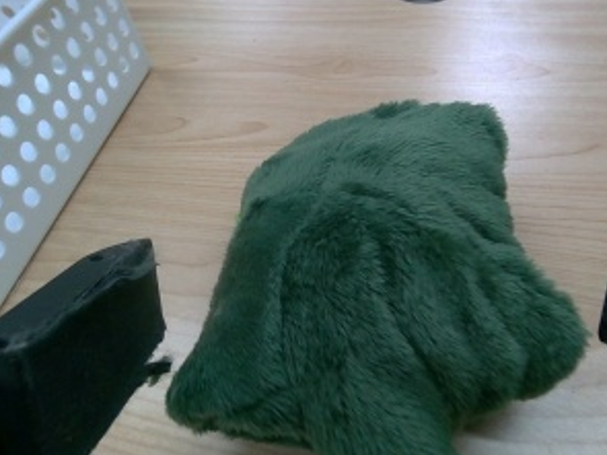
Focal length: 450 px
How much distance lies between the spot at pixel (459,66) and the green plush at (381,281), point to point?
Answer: 8.2 in
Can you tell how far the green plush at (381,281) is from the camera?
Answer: 4.5 in
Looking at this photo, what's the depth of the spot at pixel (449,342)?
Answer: 4.3 in
